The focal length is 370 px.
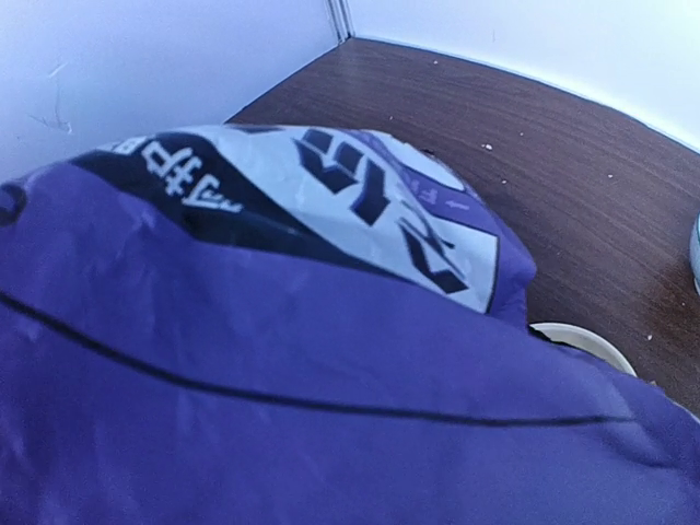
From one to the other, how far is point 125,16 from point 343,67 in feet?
1.127

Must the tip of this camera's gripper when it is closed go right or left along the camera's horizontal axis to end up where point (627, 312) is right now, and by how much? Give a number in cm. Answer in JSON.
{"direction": "right", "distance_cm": 21.9}

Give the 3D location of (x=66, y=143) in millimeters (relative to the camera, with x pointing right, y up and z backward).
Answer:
(-402, 161, -389)

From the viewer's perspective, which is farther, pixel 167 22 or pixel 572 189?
pixel 167 22

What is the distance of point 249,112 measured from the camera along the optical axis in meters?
0.512

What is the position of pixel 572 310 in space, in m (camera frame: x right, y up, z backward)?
(0.171, -0.039, -0.258)

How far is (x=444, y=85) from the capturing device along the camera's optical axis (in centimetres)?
45.6

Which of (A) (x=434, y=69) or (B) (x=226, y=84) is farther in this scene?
(B) (x=226, y=84)

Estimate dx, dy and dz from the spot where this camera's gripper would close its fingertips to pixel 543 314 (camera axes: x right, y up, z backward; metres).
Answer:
(0.144, 0.012, -0.170)

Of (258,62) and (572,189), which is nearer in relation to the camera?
(572,189)

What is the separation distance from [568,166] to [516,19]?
0.247m

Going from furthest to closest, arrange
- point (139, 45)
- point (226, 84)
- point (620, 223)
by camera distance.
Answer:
point (226, 84) > point (139, 45) > point (620, 223)

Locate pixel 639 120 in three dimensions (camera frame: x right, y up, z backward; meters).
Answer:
(0.366, 0.180, -0.359)

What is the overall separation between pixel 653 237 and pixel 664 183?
0.089 meters

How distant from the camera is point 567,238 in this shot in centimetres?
29.4

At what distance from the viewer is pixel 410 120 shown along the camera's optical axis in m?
0.423

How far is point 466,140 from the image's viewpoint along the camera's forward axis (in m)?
0.385

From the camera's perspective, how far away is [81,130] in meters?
0.398

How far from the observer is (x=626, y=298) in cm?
25.1

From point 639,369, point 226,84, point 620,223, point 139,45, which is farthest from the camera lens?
point 226,84

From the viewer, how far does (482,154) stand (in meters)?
0.368

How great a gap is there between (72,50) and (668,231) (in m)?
0.719

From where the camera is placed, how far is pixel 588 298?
10.22 inches

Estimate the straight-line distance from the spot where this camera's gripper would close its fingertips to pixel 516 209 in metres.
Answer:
0.291

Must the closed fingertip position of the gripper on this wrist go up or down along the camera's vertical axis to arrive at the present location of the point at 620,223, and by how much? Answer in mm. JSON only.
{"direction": "up", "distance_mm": 89}

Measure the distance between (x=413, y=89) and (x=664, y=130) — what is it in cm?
35.5

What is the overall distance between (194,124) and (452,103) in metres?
0.401
